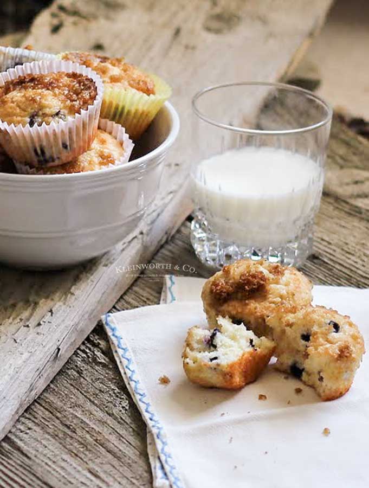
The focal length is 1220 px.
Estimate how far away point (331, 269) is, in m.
0.761
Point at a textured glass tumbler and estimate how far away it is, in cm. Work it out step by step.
Location: (257, 171)
Opposite edges: (247, 256), (265, 83)
Apparent span = √((265 − 247)² + (256 − 83)²) = 174 px
Physical span ≈ 10.8 cm
Depth = focal length × physical span / apparent span = 1220 × 10.8 / 174 = 75.7 cm
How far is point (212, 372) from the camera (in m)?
0.630
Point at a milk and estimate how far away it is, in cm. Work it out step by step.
Location: (258, 194)
Opposite edges: (194, 194), (321, 193)
Apparent span = √((321 − 194)² + (194 − 193)²) = 127 px
Physical span ≈ 7.8 cm
Depth = focal length × physical span / apparent span = 1220 × 7.8 / 127 = 74.9 cm
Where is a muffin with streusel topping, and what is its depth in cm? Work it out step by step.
Location: (95, 155)
Opposite edges: (19, 172), (130, 139)
Apparent span = √((130 − 19)² + (172 − 139)²) = 116 px
Physical span ≈ 6.4 cm
Depth = focal length × physical span / apparent span = 1220 × 6.4 / 116 = 67.3 cm
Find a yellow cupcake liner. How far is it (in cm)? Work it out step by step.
Location: (134, 106)
Opposite edges: (101, 115), (170, 95)
Apparent span = √((170 − 101)² + (115 − 95)²) = 72 px
Physical span ≈ 4.2 cm
Depth = focal length × physical span / apparent span = 1220 × 4.2 / 72 = 71.2 cm
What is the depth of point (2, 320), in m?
0.663
